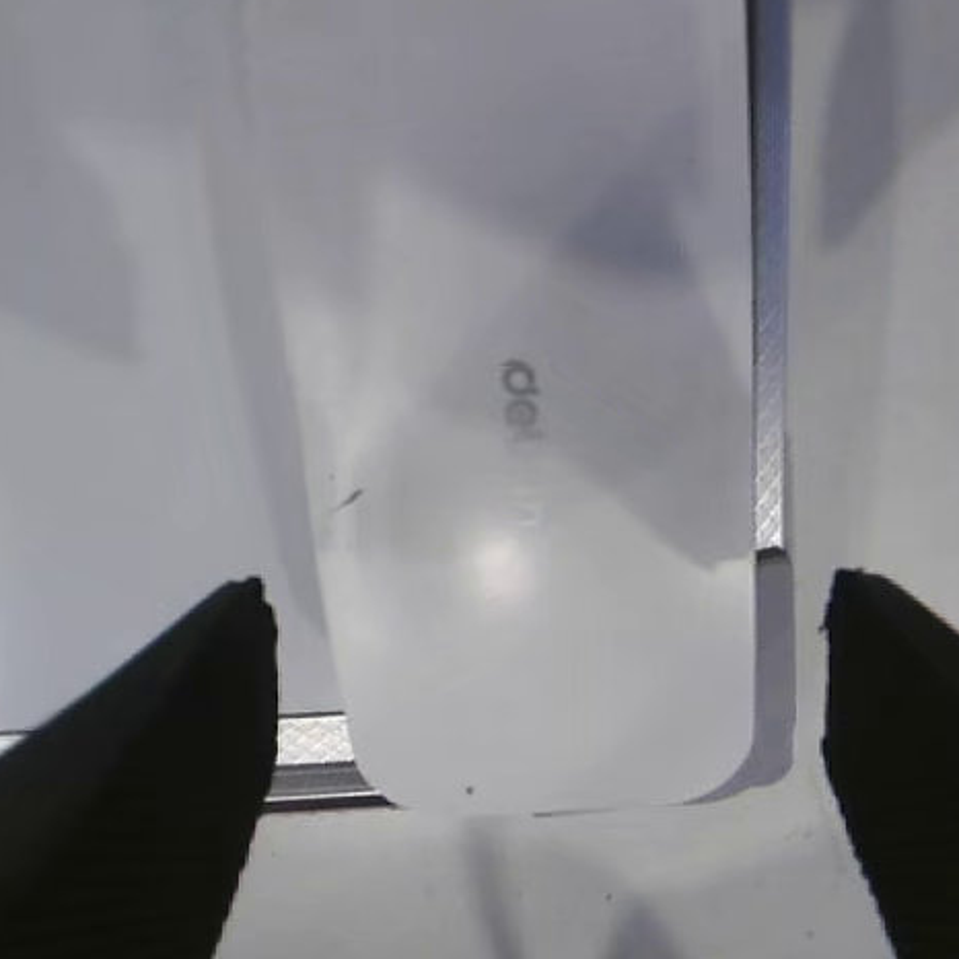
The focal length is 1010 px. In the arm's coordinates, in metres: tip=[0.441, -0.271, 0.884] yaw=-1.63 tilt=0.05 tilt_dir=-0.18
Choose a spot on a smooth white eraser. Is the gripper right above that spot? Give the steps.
Smooth white eraser: pixel (521, 383)
Where the gripper would land: (542, 536)
Offset right in the image: about -0.003 m
Offset up in the image: about 0.023 m
Image right, in the arm's axes = (cos(yaw), sin(yaw)) = (cos(-1.63), sin(-1.63)) = (-0.059, -0.998)
Image up, in the arm's axes = (-sin(yaw), cos(yaw)) = (0.998, -0.059)
Move = offset right * image right + offset up * image up = -0.003 * (-0.059, -0.998) + 0.023 * (0.998, -0.059) = (0.023, 0.002) m
New position = tip + move = (0.441, -0.271) + (0.023, 0.002) = (0.464, -0.269) m
Distance to move = sqrt(0.023^2 + 0.002^2) = 0.023 m
Lined up (within 0.02 m)? 0.023 >= 0.02, so no
